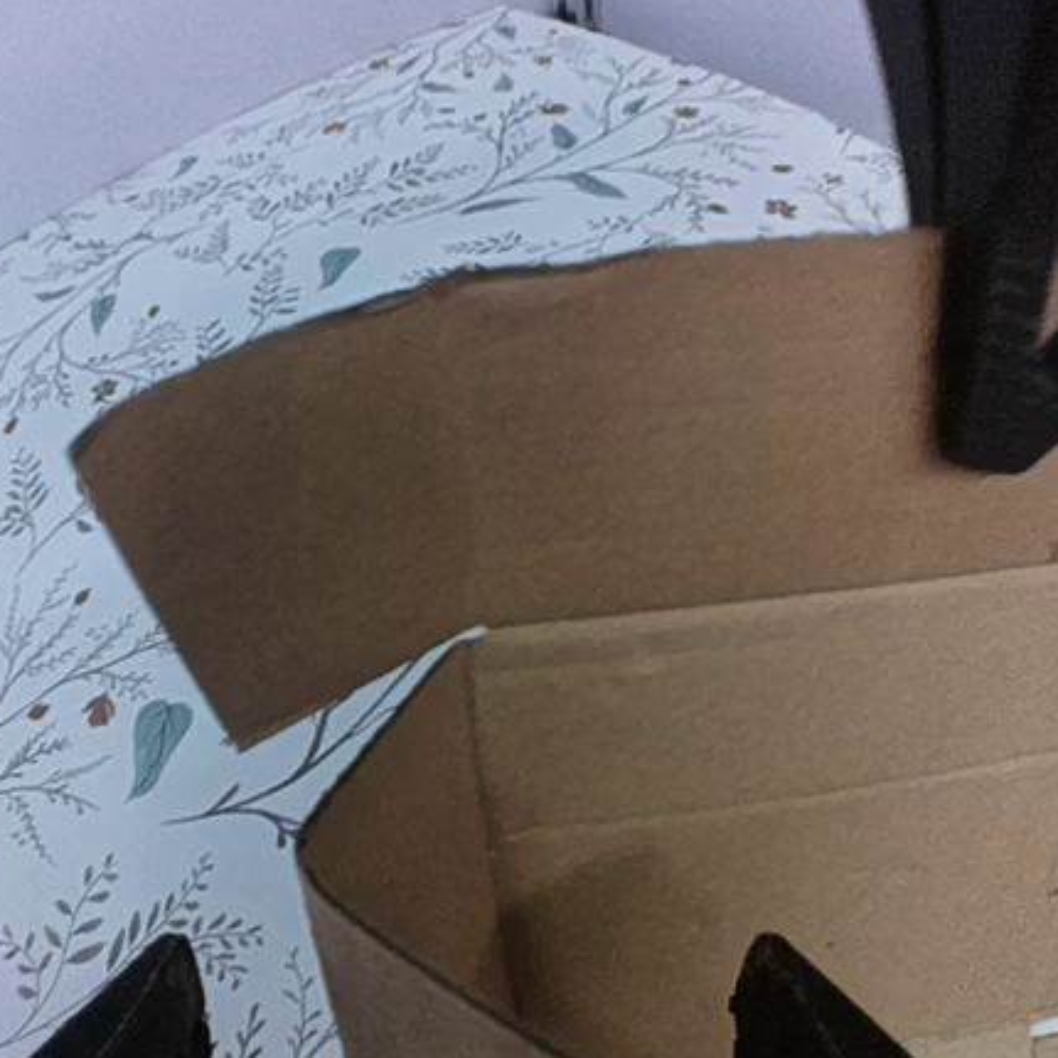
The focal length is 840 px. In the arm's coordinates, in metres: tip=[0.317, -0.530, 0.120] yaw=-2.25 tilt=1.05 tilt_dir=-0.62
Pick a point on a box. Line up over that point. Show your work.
Box: pixel (832, 690)
Where the gripper would land: (512, 1031)
Error right in the picture ≈ 0.054 m
Error up in the picture ≈ 0.041 m
Picture right, in the arm's axes = (cos(yaw), sin(yaw)) = (cos(-2.25), sin(-2.25)) = (-0.628, -0.778)
Picture up, in the arm's axes = (-sin(yaw), cos(yaw)) = (0.778, -0.628)
Move = error right * picture right + error up * picture up = 0.054 * (-0.628, -0.778) + 0.041 * (0.778, -0.628) = (-0.002, -0.068) m
Target = tip + move = (0.317, -0.530) + (-0.002, -0.068) = (0.315, -0.598) m
Distance to move = sqrt((-0.002)^2 + (-0.068)^2) = 0.068 m
Lined up to begin with (within 0.02 m)? 0.068 >= 0.02, so no
